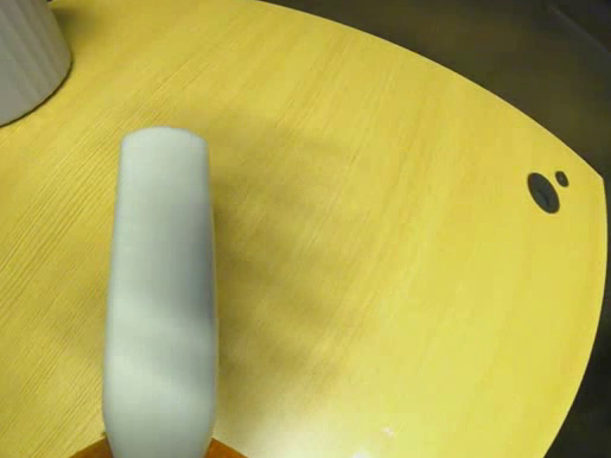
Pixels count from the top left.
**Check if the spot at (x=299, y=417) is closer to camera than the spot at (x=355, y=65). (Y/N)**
Y

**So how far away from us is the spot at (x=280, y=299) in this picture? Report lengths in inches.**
9.7 in

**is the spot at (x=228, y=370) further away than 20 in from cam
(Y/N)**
N

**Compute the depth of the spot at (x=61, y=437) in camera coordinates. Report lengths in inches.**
6.8 in

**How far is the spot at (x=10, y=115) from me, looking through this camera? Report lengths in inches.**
9.5 in

